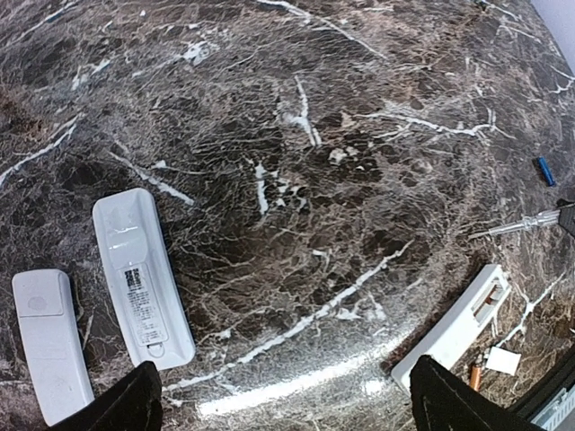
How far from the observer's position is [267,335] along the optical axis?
222mm

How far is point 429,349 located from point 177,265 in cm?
21.4

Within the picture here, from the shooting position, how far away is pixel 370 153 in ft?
0.847

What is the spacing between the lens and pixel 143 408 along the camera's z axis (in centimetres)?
7.8

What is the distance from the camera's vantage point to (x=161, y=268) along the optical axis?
0.202 meters

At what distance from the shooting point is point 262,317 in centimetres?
22.4

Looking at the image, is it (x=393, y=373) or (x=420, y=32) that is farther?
(x=420, y=32)

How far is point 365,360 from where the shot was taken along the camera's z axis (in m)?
0.230

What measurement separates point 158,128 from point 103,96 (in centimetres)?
6.7

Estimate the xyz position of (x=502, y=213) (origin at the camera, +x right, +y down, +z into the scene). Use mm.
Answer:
(244, -4, 277)

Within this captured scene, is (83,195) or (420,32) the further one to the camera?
(420,32)

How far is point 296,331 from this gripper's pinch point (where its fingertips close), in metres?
0.138

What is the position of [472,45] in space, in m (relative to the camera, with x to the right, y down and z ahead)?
(0.258, -0.230, 0.314)

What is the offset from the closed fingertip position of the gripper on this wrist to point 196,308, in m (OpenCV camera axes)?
(-0.064, 0.014, 0.124)

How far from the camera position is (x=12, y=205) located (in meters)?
0.201

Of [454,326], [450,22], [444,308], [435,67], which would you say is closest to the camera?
[454,326]

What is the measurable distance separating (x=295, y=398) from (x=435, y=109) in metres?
0.303

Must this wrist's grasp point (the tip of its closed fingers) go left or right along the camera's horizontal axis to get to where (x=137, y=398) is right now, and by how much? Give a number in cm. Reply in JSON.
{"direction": "left", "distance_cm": 4.5}

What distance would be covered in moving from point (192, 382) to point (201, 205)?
13.8cm

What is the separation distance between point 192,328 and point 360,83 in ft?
0.853

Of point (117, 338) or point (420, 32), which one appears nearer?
point (117, 338)

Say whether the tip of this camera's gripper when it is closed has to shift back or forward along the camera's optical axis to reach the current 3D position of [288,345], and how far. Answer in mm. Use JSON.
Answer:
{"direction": "forward", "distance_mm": 131}

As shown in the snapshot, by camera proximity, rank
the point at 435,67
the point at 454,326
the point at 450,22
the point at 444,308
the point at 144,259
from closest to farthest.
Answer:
the point at 144,259 → the point at 454,326 → the point at 444,308 → the point at 435,67 → the point at 450,22

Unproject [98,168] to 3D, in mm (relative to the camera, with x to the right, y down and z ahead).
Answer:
(-148, -39, 219)

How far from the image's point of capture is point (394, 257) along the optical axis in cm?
24.7

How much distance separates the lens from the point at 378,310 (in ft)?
0.782

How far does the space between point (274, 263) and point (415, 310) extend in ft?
0.432
